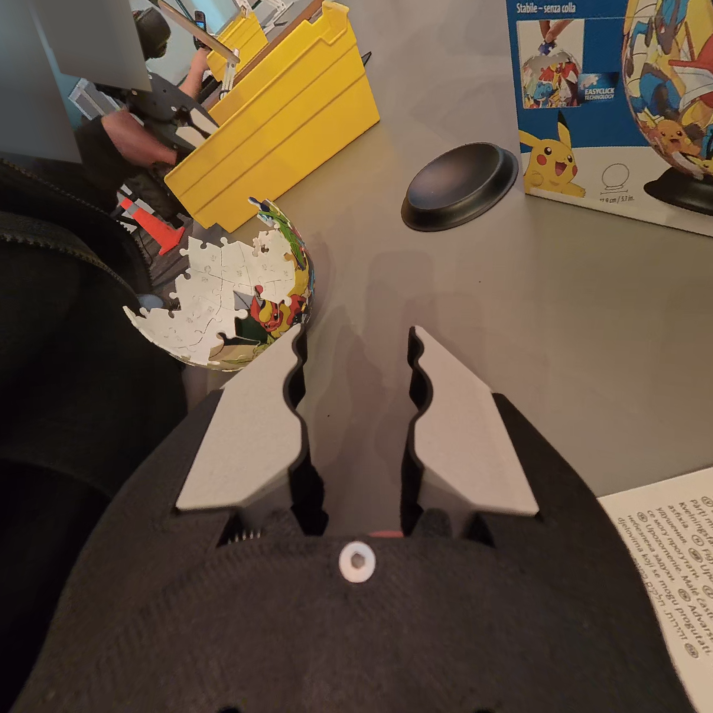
From the viewpoint of this photo, the point at 494,359 is 6.3 inches away.
From the viewpoint of this photo, the point at 685,531 is 3.9 inches away.
From the viewpoint of this photo, the point at 659,26 is 4.1 inches away.
From the viewpoint of this photo, the point at 697,528 is 3.9 inches away.
From the viewpoint of this photo, the point at 380,83 is 18.0 inches away.
From the viewpoint of this photo, the point at 219,0 is 131.6 inches away.
In this image, the depth of the point at 299,160 is roughly 15.9 inches.
From the point at 494,359 to the point at 380,83 it is 20.2 inches.
